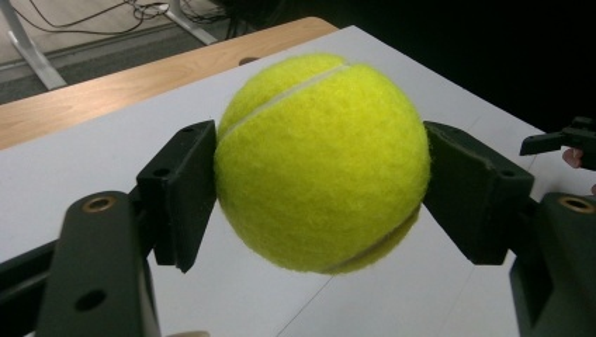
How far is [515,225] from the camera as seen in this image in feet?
0.257

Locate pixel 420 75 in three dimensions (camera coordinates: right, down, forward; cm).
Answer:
(21.8, -16.6, 53.9)

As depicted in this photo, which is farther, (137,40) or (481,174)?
(137,40)

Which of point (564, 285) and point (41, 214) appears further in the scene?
point (41, 214)

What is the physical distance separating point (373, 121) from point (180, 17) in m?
2.165

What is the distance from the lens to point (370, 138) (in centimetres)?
8.0

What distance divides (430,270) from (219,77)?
0.355 meters

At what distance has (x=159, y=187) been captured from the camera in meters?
0.073

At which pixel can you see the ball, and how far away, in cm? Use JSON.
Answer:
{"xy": [322, 163], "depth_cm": 7.8}

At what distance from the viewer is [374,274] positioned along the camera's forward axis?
0.904 ft

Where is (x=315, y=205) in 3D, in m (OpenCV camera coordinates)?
(0.005, 0.010, 0.080)

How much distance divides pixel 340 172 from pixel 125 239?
0.167ft

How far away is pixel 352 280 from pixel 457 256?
119mm

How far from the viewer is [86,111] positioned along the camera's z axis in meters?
0.374

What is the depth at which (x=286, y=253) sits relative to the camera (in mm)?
90

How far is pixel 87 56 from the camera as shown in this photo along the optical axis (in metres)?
1.526

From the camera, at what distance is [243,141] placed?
8.6 cm

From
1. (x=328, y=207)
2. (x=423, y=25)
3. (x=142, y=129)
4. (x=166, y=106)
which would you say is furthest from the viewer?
(x=423, y=25)
